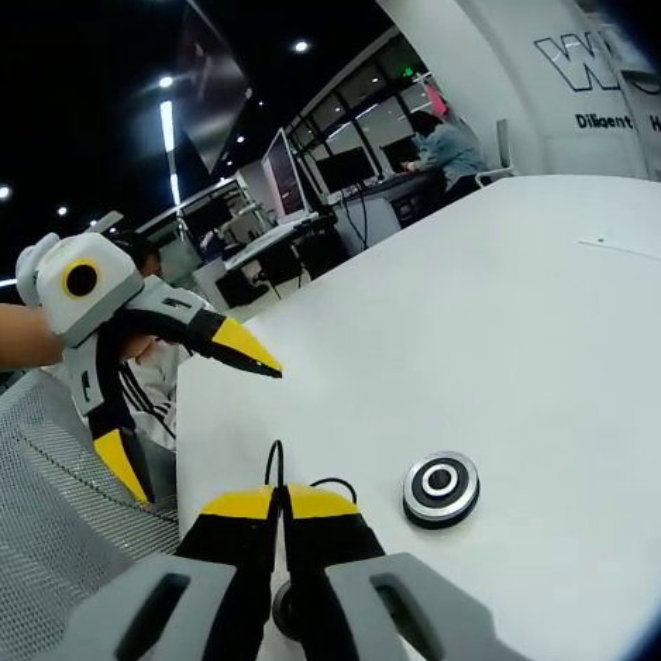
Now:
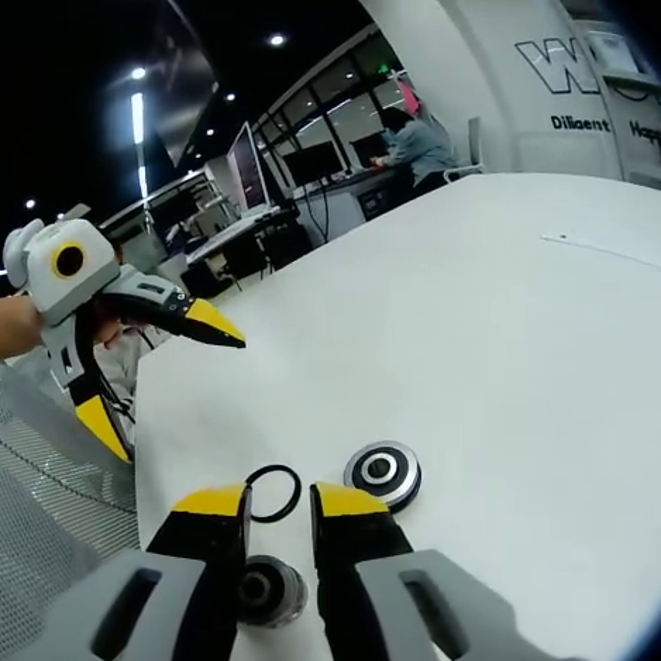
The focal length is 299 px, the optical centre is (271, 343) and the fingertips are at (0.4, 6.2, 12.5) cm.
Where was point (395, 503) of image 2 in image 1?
[453, 516]
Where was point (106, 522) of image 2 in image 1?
[140, 528]
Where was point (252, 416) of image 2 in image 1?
[298, 429]
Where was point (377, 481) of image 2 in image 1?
[437, 493]
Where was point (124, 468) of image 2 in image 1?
[158, 478]
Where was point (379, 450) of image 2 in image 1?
[440, 461]
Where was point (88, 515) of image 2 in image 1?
[121, 520]
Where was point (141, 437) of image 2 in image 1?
[181, 446]
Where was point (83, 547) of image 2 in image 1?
[118, 553]
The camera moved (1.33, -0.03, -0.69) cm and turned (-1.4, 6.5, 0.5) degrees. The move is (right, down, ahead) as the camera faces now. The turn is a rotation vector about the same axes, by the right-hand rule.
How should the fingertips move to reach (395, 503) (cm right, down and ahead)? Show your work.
Match in image 1: (453, 516)
Lens distortion: too large to triangulate
Depth ≈ 12.4 cm
Right of the camera ≈ 6.1 cm
Down from the camera ≈ 7.9 cm
Offset = (right, down, depth) - fingertips = (6.1, 7.9, 12.4) - (0.4, 6.2, 12.5) = (5.7, 1.7, -0.1) cm
Between the fingers? no
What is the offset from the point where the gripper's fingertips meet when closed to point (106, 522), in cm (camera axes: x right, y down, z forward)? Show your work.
Match in image 1: (140, 528)
Lens distortion: too large to triangulate
Depth ≈ 19.7 cm
Right of the camera ≈ -14.5 cm
Down from the camera ≈ 15.6 cm
Offset = (right, down, depth) - fingertips = (-14.5, 15.6, 19.7) - (0.4, 6.2, 12.5) = (-14.9, 9.4, 7.2) cm
Between the fingers? no
